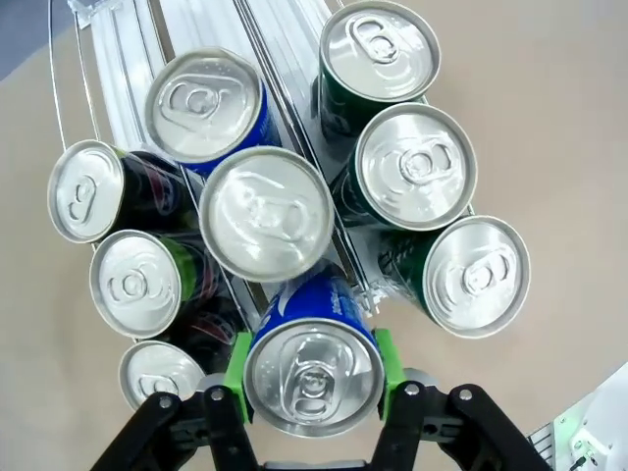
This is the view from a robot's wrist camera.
Question: What's the distance between the blue can at (314, 373) and the point at (31, 225)? Use cm. A rough figure will do. Spell it out.
Answer: Thirty-three centimetres.

Question: i need the depth for the point at (265, 442)
Use cm. A rough figure will do. Spell it out.
Answer: Twenty-eight centimetres.

Question: From this vantage point, how far off is the blue can at (314, 373)? Use cm. A rough figure will do. Spell it out.
Answer: Eleven centimetres.

Question: In terms of distance to the camera, which is greater: the point at (535, 400) or the point at (206, 99)?
Answer: The point at (535, 400).

Question: Need depth of the point at (31, 225) from the camera. Use cm. A rough figure will do. Spell it out.
Answer: Twenty-seven centimetres.

Question: I need the actual distance from the point at (206, 99) to the point at (141, 197), not the on-screen one. Use cm. A rough figure will do. Spell it out.
Answer: Seven centimetres.

Question: depth of the point at (141, 197)
Use cm. A rough figure will do. Spell it out.
Answer: Seventeen centimetres.

Question: Tell me the distance from the viewpoint to the point at (493, 326). Use cm. A rough figure will do. Spell it out.
Answer: Fourteen centimetres.

